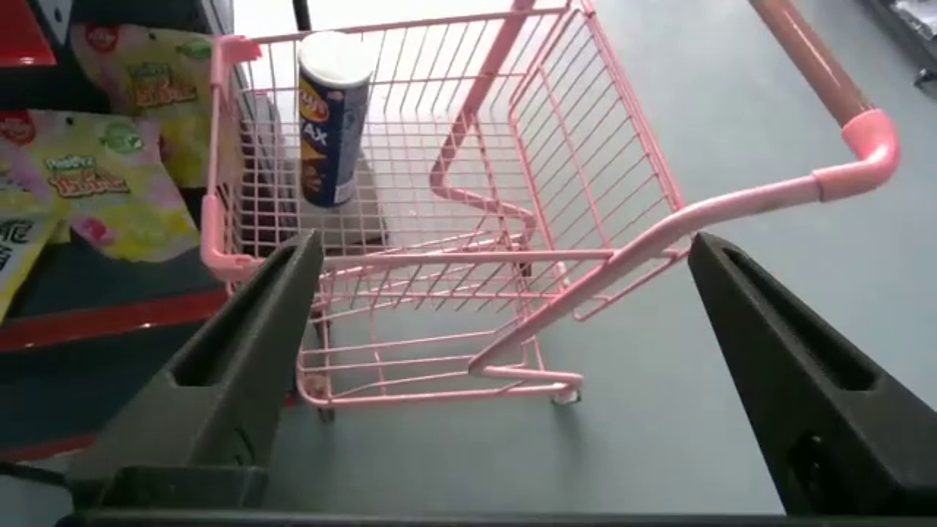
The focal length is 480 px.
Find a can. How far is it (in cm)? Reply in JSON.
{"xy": [337, 65], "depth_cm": 44.6}
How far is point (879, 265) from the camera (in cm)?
157.9
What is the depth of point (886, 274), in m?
1.57
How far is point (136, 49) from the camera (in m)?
0.57
